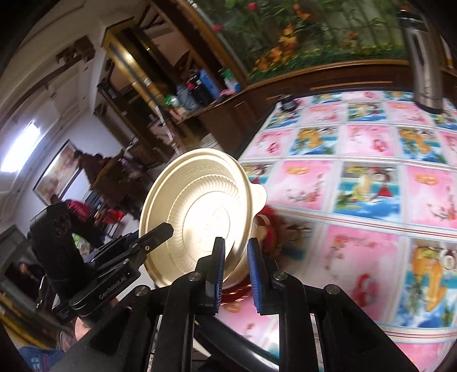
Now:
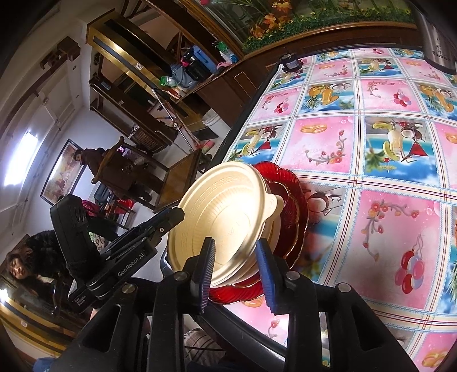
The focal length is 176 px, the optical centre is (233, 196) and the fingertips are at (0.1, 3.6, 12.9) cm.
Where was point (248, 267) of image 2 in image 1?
[236, 273]
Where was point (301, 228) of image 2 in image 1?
[276, 252]
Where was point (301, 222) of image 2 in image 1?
[277, 248]
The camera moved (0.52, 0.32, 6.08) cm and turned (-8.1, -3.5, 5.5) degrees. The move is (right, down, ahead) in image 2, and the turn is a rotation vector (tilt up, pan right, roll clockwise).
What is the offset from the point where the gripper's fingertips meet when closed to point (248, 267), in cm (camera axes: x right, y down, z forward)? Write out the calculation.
Same point in image 1: (236, 273)
Lens distortion: too large to triangulate
Depth by eye ≈ 14.9 cm
Right of the camera ≈ 1.4 cm
Down from the camera ≈ 6.3 cm
Offset = (right, down, depth) − fingertips = (1.4, 6.3, 14.9) − (0.1, 3.6, 12.9) = (1.3, 2.7, 2.0) cm
Between the fingers? no
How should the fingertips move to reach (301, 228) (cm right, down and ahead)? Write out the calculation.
Same point in image 1: (276, 252)
Lens distortion: too large to triangulate
Depth by eye ≈ 18.3 cm
Right of the camera ≈ 7.6 cm
Down from the camera ≈ 3.5 cm
Offset = (right, down, depth) − fingertips = (7.6, 3.5, 18.3) − (0.1, 3.6, 12.9) = (7.5, -0.1, 5.4) cm
Between the fingers? no
